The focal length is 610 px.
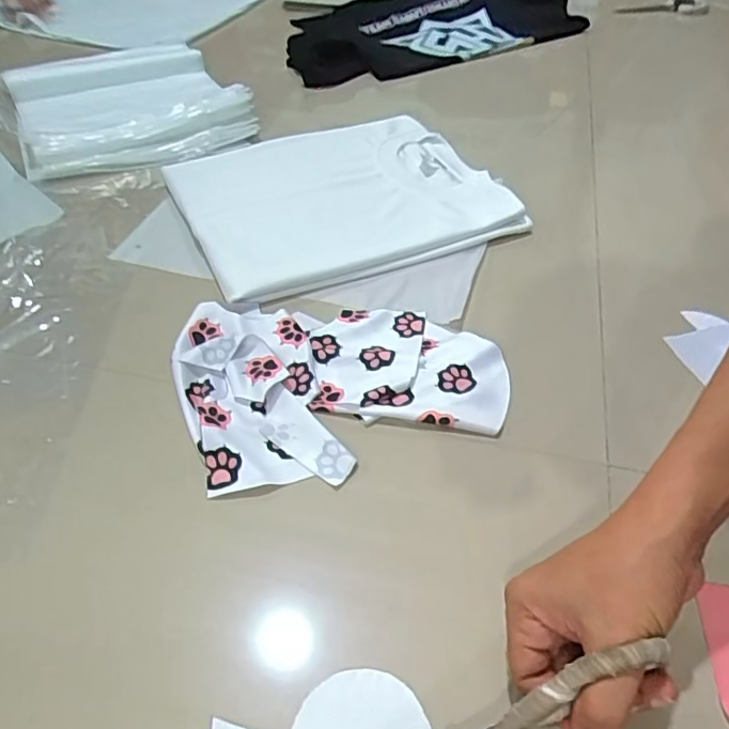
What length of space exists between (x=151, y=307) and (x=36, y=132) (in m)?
0.356

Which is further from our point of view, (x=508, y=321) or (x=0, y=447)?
(x=508, y=321)

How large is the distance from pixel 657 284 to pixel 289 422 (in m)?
0.429

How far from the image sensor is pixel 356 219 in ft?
2.319

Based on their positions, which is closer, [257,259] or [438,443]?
[438,443]

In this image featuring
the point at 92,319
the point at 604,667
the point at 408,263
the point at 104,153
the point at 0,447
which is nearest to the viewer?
the point at 604,667

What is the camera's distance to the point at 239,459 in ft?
1.557

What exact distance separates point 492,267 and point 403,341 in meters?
0.161

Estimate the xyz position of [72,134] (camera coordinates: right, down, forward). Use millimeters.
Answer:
(-381, -298, 802)

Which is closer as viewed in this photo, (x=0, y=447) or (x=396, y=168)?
(x=0, y=447)

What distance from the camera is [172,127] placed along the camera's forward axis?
817 millimetres

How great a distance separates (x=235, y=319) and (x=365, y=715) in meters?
0.364

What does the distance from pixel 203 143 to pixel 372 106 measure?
40.8 cm

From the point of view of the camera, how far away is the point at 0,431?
0.499 m

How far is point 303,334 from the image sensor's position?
1.890 feet

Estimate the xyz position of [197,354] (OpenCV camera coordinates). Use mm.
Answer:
(-152, -9, 551)

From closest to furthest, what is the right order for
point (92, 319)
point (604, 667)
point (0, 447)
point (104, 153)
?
point (604, 667) < point (0, 447) < point (92, 319) < point (104, 153)

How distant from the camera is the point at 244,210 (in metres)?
0.705

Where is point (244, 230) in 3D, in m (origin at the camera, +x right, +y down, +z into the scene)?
(-0.131, -0.145, 0.671)

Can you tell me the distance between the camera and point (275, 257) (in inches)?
25.23

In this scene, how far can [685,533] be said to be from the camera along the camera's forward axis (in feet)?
1.072

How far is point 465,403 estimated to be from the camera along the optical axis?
537mm

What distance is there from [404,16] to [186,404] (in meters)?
1.024
